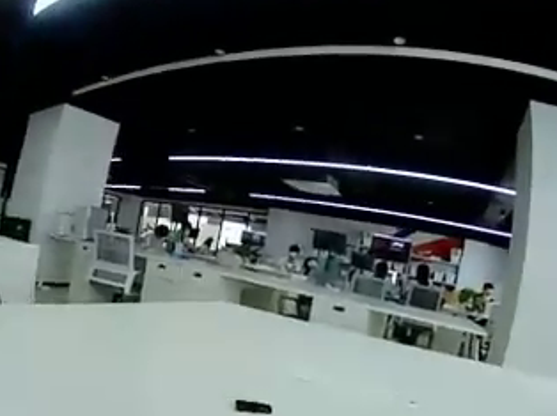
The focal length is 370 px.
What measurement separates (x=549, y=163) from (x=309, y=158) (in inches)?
119.63

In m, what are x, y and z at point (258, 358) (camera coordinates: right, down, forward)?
(-0.034, 0.261, 0.614)

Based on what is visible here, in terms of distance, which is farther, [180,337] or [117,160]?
[117,160]

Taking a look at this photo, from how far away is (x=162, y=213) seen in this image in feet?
18.219

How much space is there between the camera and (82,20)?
117.72 inches

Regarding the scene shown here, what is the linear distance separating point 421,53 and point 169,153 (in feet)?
13.760

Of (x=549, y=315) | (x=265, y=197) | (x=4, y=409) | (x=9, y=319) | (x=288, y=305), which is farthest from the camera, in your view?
(x=265, y=197)

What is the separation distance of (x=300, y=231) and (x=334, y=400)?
186.01 inches

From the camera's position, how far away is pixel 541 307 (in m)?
2.253

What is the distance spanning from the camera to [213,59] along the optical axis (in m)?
3.461

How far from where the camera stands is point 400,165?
15.220ft

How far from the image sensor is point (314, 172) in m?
5.087

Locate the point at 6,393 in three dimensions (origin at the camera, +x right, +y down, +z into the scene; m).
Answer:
(-0.273, 0.172, 0.266)

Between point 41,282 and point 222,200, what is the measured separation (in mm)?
2733

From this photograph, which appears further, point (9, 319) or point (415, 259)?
point (415, 259)

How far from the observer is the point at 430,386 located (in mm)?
605

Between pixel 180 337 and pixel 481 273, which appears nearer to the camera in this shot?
pixel 180 337

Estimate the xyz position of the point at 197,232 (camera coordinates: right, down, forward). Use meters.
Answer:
(-1.154, 0.342, 5.289)

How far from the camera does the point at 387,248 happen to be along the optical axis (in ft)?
16.252

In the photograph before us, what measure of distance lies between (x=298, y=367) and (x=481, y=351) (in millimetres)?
3256

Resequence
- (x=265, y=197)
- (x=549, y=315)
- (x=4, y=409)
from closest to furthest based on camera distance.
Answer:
(x=4, y=409) < (x=549, y=315) < (x=265, y=197)

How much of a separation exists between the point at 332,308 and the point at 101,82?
3.795m

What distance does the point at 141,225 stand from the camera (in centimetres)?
560.3
